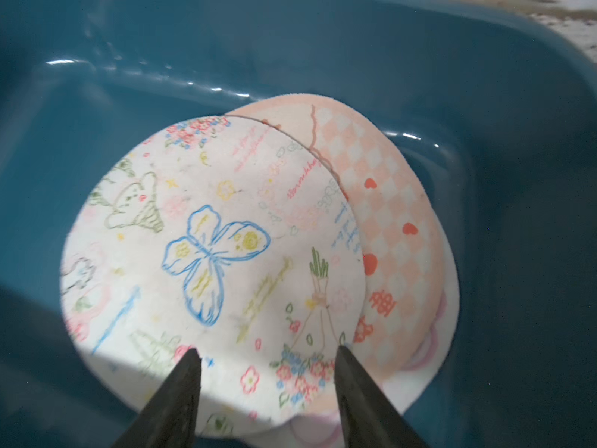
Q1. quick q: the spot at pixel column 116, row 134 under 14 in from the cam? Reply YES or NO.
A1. YES

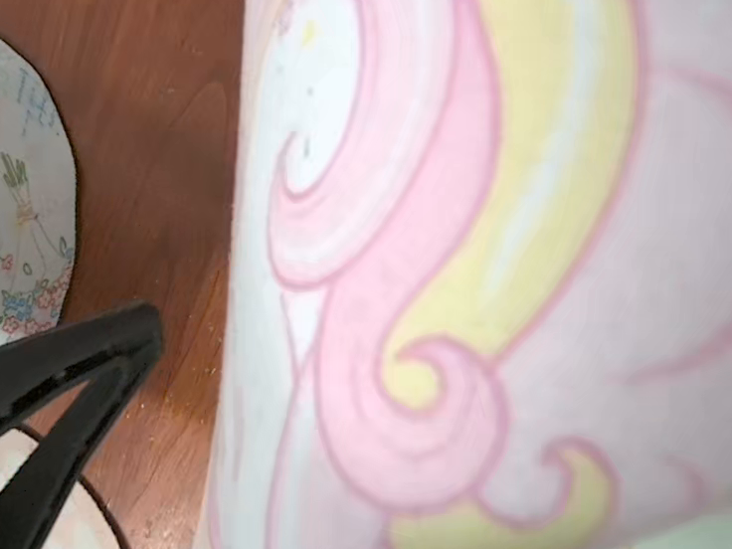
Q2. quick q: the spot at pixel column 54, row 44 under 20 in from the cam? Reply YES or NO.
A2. YES

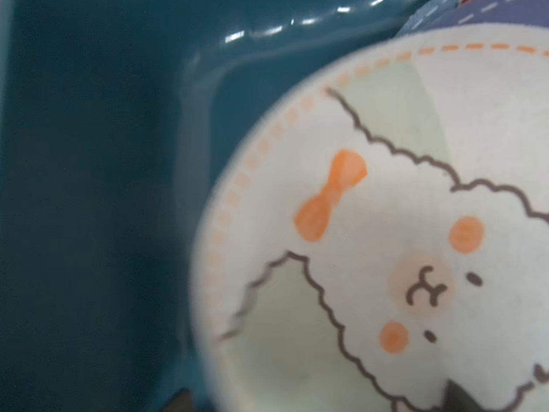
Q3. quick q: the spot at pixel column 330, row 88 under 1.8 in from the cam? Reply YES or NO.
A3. NO

